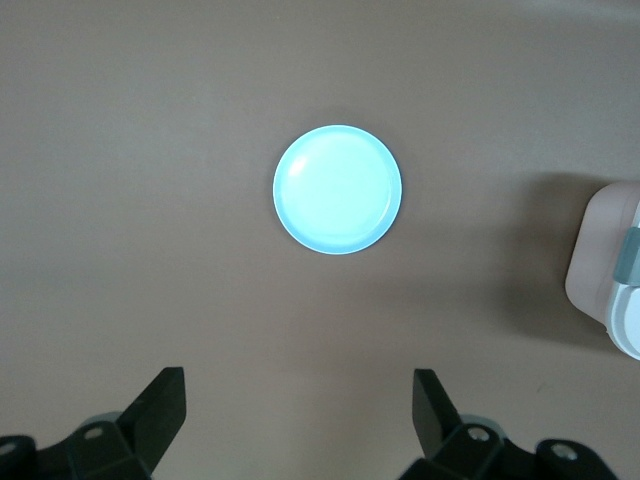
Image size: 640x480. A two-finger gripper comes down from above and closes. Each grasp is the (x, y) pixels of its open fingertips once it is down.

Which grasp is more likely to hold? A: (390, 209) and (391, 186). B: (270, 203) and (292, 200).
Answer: B

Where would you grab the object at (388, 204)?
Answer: [[373, 200], [407, 197]]

